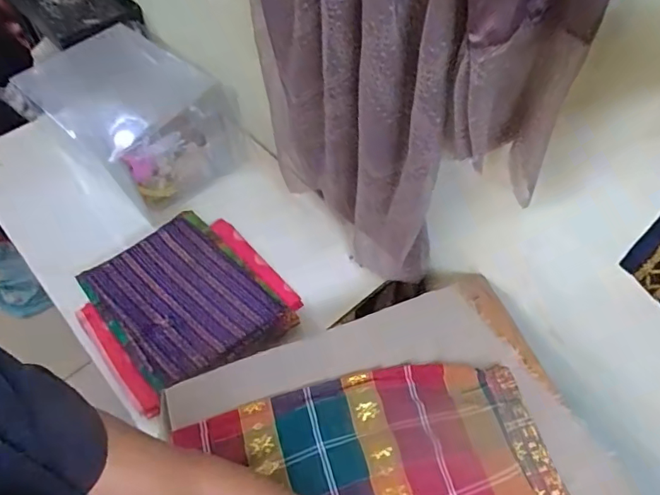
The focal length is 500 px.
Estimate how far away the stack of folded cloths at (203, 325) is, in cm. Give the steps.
Endpoints: (102, 354), (261, 257)
True size ≈ 30.9 cm
Apparent size = √((261 - 102)² + (354 - 257)²) = 186 px
Distance from the camera = focal length × true size / apparent size = 500 × 30.9 / 186 = 83.1 cm
